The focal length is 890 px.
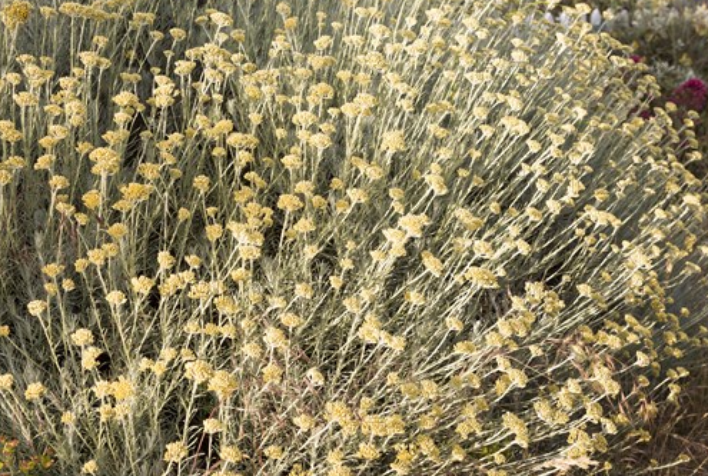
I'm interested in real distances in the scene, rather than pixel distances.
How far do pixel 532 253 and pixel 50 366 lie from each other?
1800mm

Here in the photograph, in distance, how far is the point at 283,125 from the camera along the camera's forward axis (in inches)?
124

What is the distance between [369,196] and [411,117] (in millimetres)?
675

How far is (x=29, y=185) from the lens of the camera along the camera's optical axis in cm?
286

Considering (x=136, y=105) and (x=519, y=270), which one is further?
(x=519, y=270)

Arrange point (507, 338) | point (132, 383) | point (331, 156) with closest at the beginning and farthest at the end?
point (132, 383)
point (507, 338)
point (331, 156)

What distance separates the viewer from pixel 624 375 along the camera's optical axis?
3.48 metres

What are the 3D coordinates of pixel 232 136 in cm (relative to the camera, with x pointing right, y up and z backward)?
(-36, 30, -261)

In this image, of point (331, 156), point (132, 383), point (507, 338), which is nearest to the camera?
point (132, 383)

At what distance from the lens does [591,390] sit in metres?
3.05

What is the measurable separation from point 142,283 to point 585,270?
1813 millimetres

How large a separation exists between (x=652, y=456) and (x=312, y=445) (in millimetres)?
1605

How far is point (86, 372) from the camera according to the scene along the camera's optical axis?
264 cm

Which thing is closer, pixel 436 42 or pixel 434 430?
pixel 434 430

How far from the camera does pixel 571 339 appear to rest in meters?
3.08

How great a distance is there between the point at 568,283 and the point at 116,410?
6.50 ft

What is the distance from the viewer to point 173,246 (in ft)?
9.57

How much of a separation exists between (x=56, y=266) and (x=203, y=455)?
0.67 m

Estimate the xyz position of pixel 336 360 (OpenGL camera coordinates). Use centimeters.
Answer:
(-6, -39, -288)

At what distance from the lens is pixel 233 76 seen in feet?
11.0

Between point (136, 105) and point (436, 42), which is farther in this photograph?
point (436, 42)

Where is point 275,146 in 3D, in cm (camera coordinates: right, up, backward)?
(-28, 32, -316)

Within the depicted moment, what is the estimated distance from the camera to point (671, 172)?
404 cm
